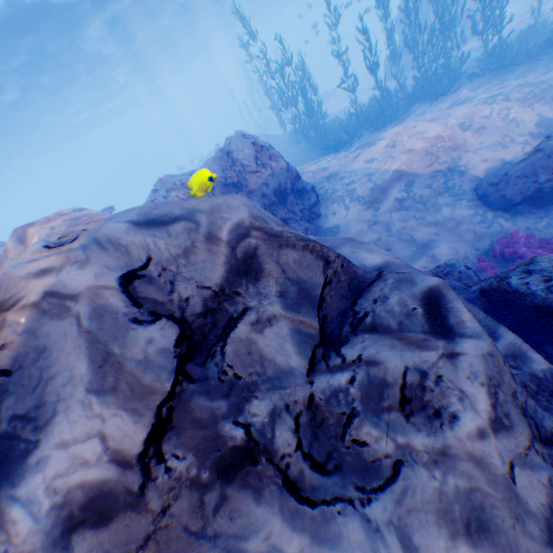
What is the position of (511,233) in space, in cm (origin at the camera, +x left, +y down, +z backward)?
(-520, -94, -611)

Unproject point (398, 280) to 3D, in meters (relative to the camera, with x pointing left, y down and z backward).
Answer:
(-1.17, 0.04, -2.65)

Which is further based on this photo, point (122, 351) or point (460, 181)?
point (460, 181)

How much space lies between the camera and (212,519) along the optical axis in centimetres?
152

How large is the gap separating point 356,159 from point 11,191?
2642 inches

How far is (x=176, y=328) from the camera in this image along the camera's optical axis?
6.47ft

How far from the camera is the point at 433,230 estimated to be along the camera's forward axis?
7.14 metres

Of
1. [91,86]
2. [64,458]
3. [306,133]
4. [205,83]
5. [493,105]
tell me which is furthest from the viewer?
[205,83]

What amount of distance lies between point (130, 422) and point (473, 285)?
4761 millimetres

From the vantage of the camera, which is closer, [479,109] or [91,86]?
[479,109]

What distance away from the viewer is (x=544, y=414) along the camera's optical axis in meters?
2.28

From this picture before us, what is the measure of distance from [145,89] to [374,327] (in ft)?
170

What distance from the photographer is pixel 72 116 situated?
32531 millimetres

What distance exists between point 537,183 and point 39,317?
911cm

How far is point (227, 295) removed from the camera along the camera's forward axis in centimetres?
220

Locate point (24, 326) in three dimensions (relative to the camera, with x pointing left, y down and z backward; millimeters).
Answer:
(1665, 328, -1828)

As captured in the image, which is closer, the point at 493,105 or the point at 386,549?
the point at 386,549

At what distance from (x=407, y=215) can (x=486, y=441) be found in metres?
6.79

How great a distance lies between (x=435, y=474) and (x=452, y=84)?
57.0 ft

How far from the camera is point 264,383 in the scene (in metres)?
1.99

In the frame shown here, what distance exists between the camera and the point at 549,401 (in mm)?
2506

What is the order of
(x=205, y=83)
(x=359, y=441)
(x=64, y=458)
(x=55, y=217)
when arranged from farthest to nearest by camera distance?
(x=205, y=83) → (x=55, y=217) → (x=359, y=441) → (x=64, y=458)

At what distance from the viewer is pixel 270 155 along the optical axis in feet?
28.8
